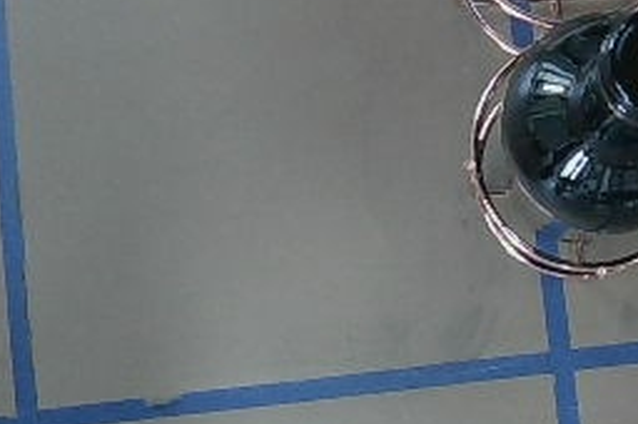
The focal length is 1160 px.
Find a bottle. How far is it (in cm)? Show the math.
Position in the image: (631, 168)
Edge pixels: (604, 16), (618, 230)
Span in the image = √((618 − 604)² + (230 − 16)²) = 214 px
Real span ≈ 6.6 cm
Distance from the camera = focal length × real span ÷ span in the image = 1160 × 6.6 ÷ 214 = 35.8 cm
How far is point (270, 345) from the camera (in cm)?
52.8
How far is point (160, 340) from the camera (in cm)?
52.9
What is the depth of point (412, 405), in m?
0.526
